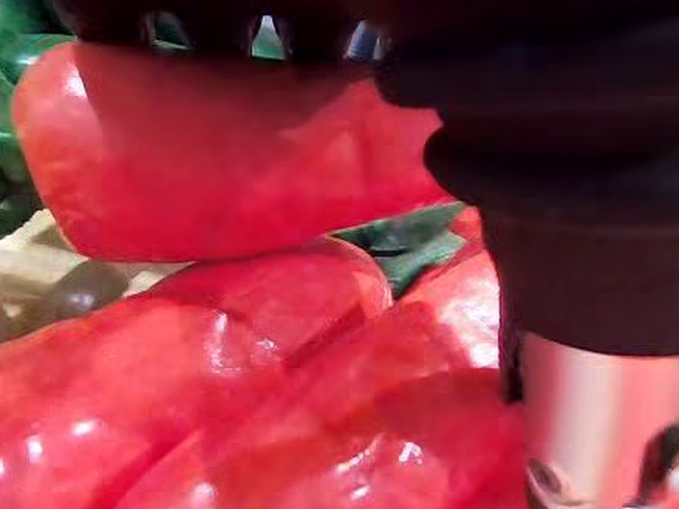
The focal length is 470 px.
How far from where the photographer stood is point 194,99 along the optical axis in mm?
63

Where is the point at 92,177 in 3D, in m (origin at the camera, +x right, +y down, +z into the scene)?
(-0.035, -0.011, 0.064)

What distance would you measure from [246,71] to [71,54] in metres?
0.024

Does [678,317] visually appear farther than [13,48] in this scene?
No

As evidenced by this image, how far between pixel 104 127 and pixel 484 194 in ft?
0.171

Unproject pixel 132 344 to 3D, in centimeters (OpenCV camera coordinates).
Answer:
(-3.5, 1.5, 7.7)

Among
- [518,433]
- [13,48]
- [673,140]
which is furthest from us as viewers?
[13,48]

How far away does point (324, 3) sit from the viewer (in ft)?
0.248

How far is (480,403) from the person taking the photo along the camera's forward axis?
0.068m

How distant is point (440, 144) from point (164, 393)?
5.7 centimetres

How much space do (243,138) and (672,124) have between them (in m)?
0.051

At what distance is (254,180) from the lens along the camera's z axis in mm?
68

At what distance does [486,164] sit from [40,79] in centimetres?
6.1

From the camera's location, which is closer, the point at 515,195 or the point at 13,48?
the point at 515,195

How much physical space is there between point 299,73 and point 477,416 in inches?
2.21

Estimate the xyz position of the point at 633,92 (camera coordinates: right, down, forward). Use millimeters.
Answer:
(29, -16, 48)

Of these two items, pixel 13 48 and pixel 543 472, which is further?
pixel 13 48

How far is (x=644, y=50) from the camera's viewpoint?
0.046 metres

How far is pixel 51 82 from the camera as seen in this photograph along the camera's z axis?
6.0 centimetres

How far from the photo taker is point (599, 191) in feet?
0.177

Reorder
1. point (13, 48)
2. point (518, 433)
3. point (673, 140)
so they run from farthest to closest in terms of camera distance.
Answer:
point (13, 48) → point (518, 433) → point (673, 140)

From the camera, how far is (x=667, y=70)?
4.6 centimetres

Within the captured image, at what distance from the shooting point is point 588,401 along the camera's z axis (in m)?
0.051
